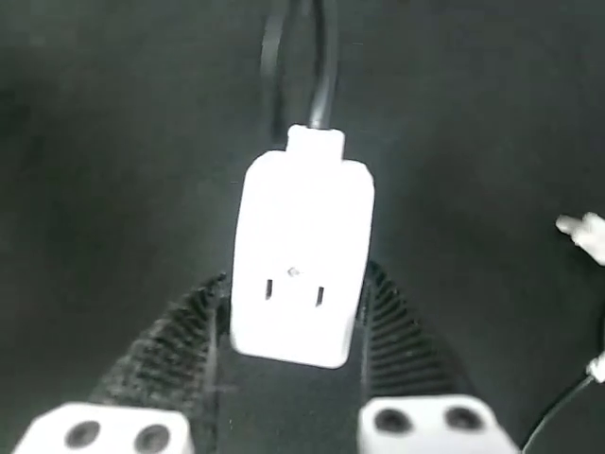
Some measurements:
Along the camera's viewing axis, the white outlet socket located at [301, 266] is 12.1 centimeters out.
Along the camera's viewing axis, the spot at [285, 207] is 12.0 centimeters out.
Along the camera's viewing axis, the spot at [308, 166] is 12.1 centimeters out.
